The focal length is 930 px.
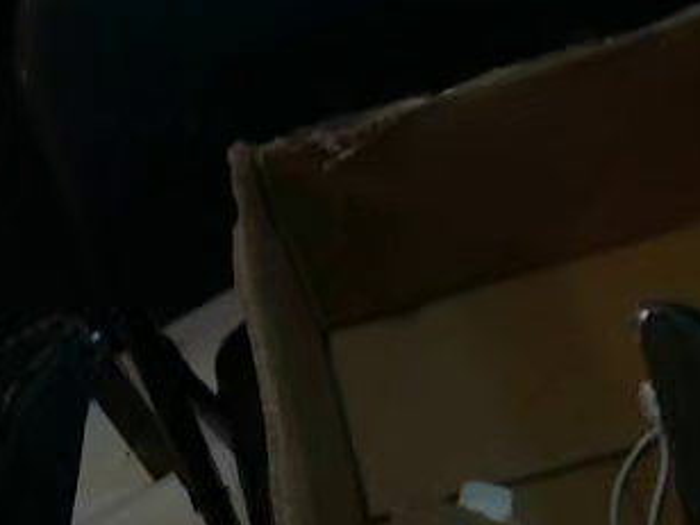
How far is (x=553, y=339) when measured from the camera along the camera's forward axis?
0.57 m

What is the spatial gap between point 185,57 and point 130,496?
28.30 inches

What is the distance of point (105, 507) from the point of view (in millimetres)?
1053

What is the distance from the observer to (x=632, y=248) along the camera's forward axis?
1.982 ft

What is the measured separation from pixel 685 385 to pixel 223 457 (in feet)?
1.68

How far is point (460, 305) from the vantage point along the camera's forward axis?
1.981ft

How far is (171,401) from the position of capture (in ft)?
1.80

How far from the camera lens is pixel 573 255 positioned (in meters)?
0.60

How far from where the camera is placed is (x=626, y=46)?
0.49 meters

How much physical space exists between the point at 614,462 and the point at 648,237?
0.517 ft

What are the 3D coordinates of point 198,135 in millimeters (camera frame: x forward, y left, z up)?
(481, 79, 67)

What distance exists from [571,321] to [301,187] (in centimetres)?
19.3

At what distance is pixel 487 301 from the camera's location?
0.60 m

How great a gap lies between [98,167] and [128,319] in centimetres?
9.7

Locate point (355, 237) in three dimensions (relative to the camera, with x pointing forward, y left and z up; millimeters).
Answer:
(546, -3, 15)

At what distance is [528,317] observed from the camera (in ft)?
1.93

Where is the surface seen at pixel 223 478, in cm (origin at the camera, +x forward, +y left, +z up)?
(57.6, 7.8, -13.2)
